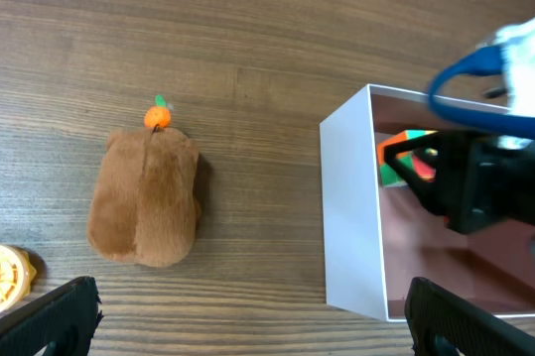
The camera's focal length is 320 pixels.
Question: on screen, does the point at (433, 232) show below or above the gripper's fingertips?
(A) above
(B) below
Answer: A

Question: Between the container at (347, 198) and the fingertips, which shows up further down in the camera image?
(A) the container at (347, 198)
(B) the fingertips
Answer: B

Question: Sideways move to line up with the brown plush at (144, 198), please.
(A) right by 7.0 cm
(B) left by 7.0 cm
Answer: B

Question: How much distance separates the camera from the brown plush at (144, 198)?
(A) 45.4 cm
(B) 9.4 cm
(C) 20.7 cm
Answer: C

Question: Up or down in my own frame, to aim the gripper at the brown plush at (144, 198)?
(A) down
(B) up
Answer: A

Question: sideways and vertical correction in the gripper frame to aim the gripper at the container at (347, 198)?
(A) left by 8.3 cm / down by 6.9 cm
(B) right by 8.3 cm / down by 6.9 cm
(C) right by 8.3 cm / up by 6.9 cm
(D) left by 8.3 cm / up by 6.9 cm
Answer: B

